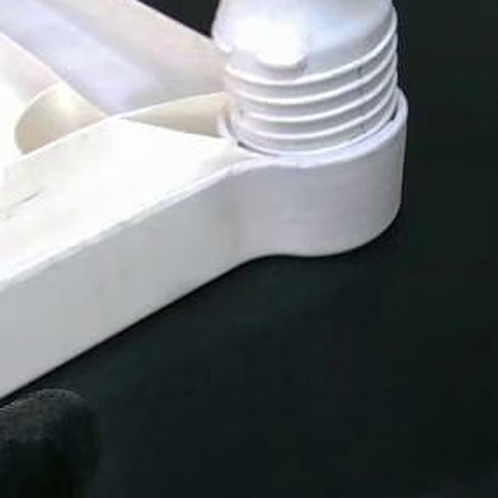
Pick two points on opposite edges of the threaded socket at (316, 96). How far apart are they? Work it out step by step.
True span ≈ 4.8 cm
Endpoints: (225, 124), (397, 73)
Span in the image = √((397 - 225)² + (124 - 73)²) = 179 px
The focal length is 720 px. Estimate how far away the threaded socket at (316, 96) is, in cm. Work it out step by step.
Depth = focal length × true span / span in the image = 720 × 4.8 / 179 = 19.3 cm
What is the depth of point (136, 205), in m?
0.19
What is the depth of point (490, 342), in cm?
18.8
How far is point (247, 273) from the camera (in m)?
0.21
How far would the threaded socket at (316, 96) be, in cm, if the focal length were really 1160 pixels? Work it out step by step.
Depth = focal length × true span / span in the image = 1160 × 4.8 / 179 = 31.1 cm
